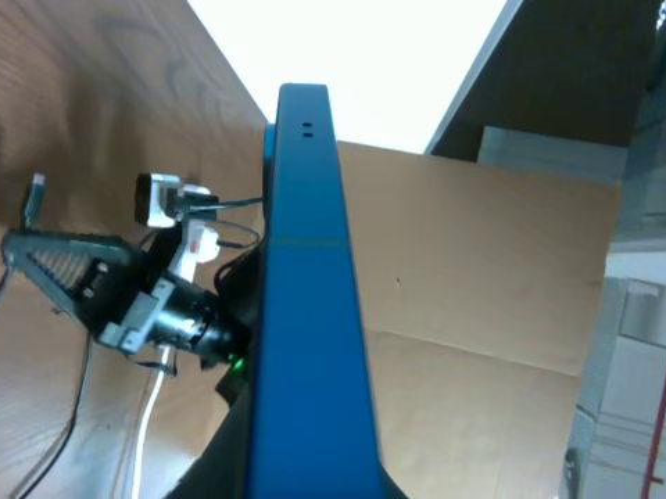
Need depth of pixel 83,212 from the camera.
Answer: Pixel 83,212 sits about 421 mm away.
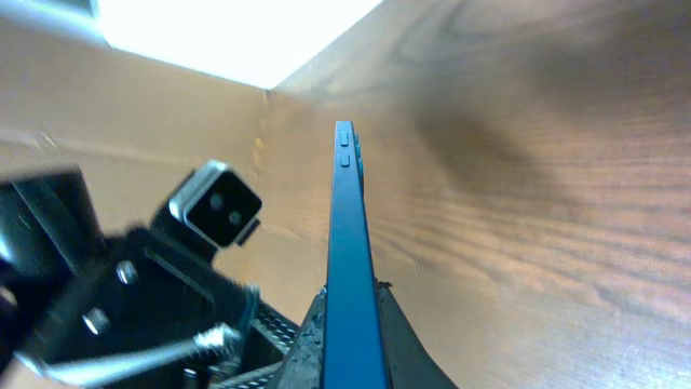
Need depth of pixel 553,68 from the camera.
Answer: Pixel 553,68 sits about 265 mm away.
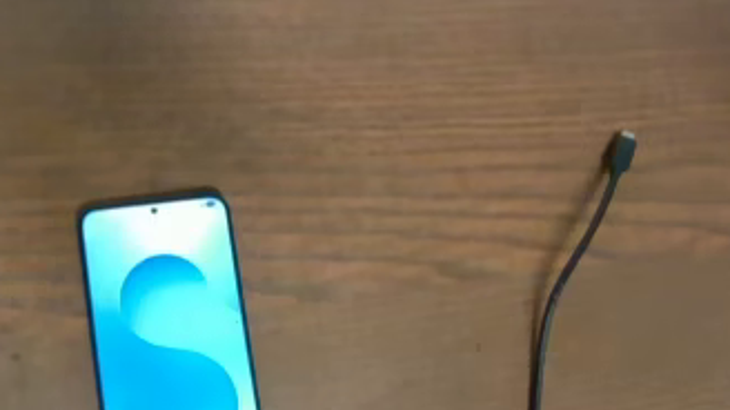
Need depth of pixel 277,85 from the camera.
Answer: Pixel 277,85 sits about 400 mm away.
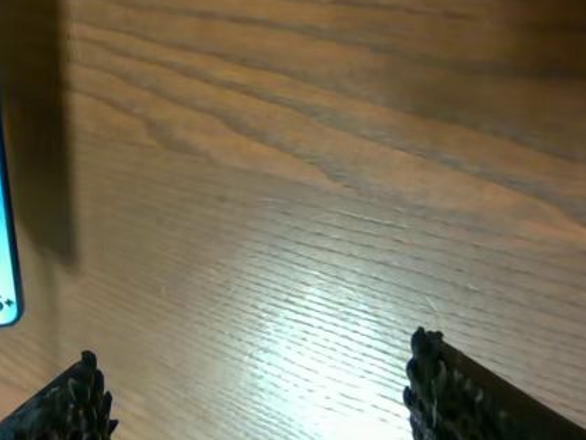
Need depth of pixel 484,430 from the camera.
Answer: Pixel 484,430 sits about 68 mm away.
